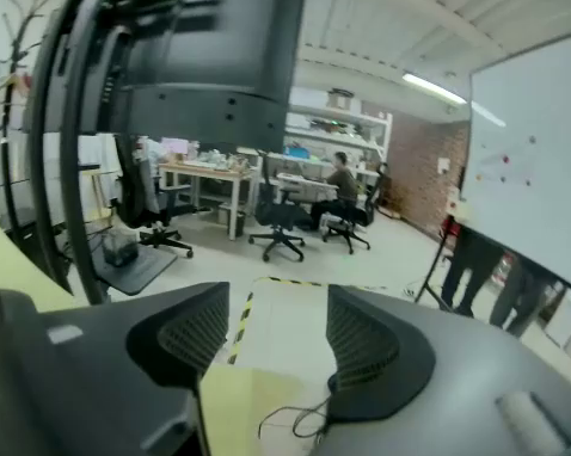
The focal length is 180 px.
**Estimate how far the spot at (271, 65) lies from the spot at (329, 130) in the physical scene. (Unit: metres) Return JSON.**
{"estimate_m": 2.66}

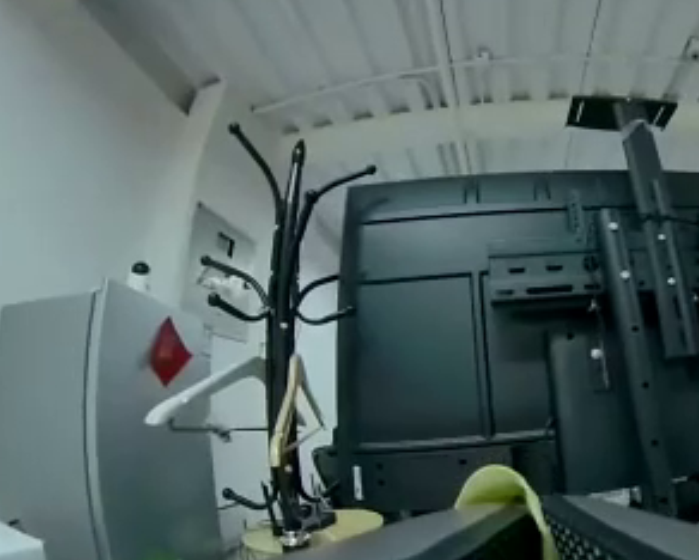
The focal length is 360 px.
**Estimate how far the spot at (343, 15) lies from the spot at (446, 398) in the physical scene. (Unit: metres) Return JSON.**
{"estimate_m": 1.85}

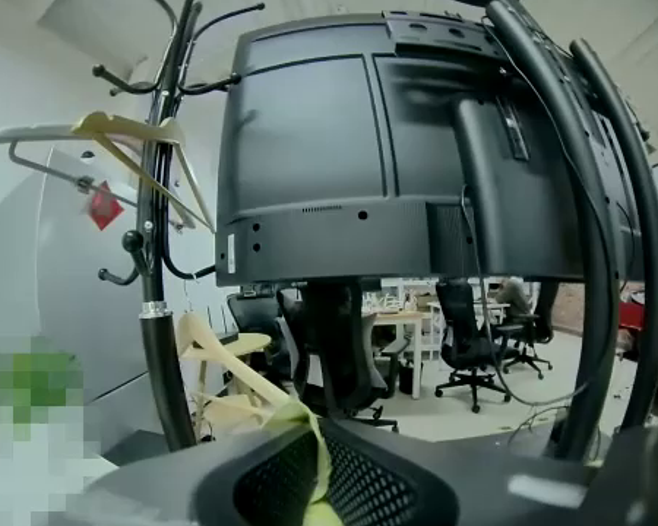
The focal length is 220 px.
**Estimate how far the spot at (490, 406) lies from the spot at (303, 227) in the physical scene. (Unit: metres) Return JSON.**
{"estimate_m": 2.00}

